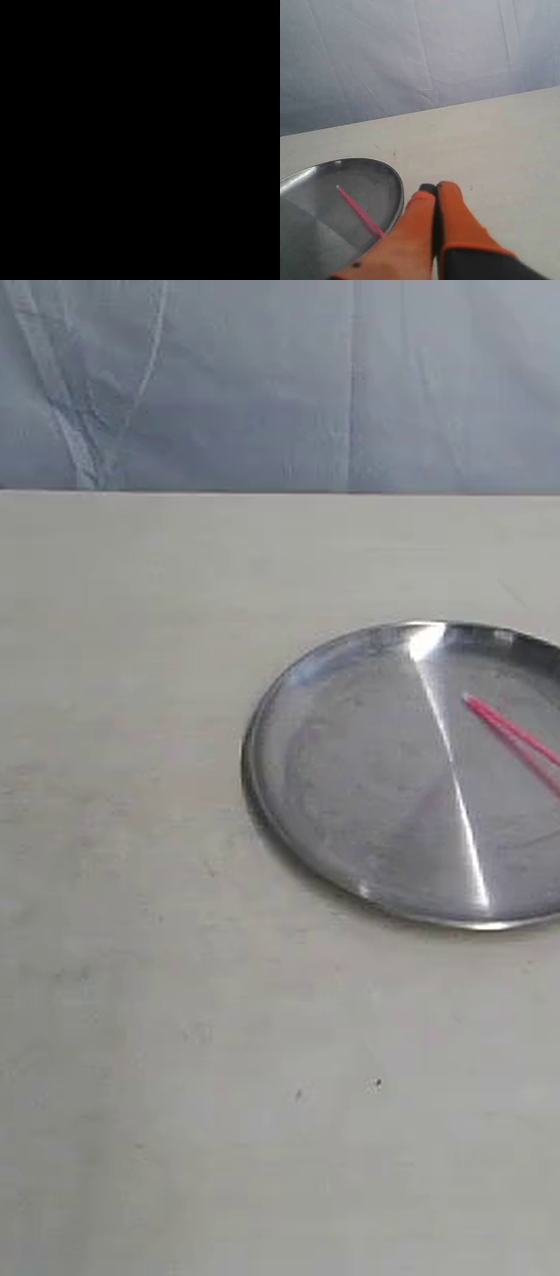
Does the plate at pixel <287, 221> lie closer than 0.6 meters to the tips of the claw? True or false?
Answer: true
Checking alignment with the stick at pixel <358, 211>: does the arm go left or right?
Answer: left
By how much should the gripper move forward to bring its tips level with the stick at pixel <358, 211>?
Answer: 0.242 meters
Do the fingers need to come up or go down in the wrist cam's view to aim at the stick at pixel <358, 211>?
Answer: down
